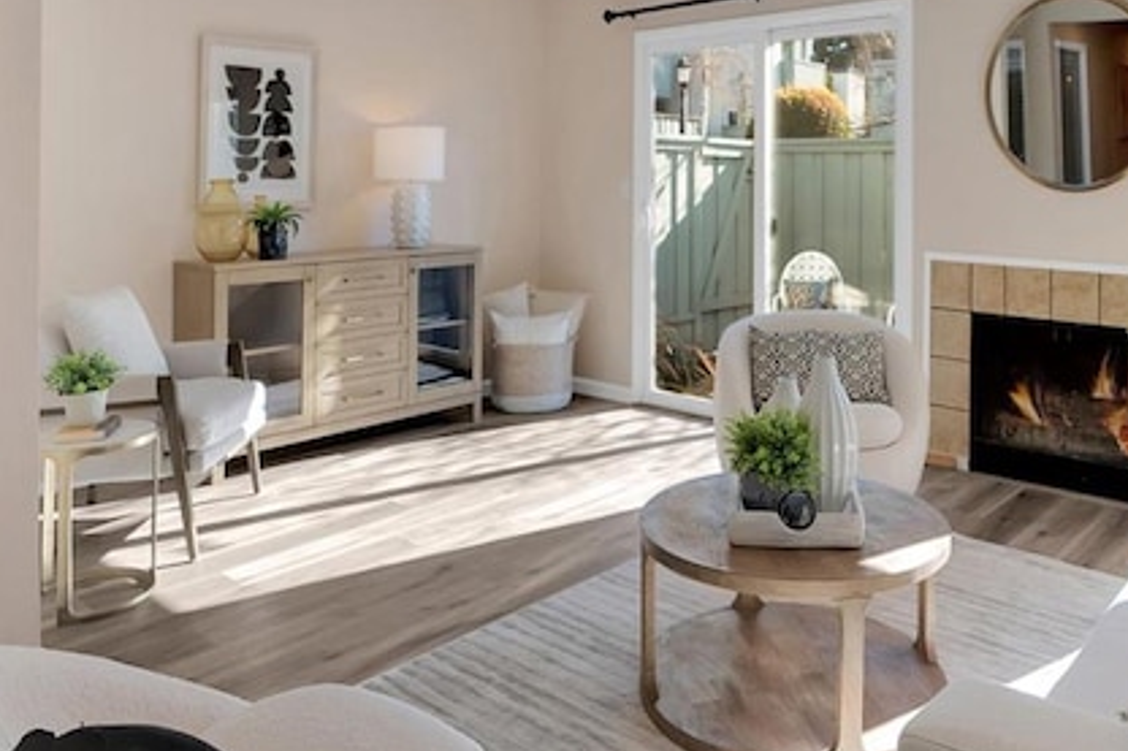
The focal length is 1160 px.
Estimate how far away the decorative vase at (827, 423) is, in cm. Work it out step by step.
Endpoints: (820, 355), (844, 512)
True span: about 37.9 cm
Span in the image = sqrt((844 - 820)^2 + (512 - 355)^2) = 159 px
Depth = focal length * true span / span in the image = 1160 * 37.9 / 159 = 276.5 cm
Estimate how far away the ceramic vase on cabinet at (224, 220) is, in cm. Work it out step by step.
Endpoints: (220, 178), (219, 262)
True span: about 38.1 cm
Span in the image = sqrt((220 - 219)^2 + (262 - 178)^2) = 84 px
Depth = focal length * true span / span in the image = 1160 * 38.1 / 84 = 526.1 cm
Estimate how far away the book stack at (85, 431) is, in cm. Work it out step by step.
Endpoints: (47, 438), (122, 427)
True span: about 22.5 cm
Span in the image = sqrt((122 - 47)^2 + (438 - 427)^2) = 76 px
Depth = focal length * true span / span in the image = 1160 * 22.5 / 76 = 343.4 cm
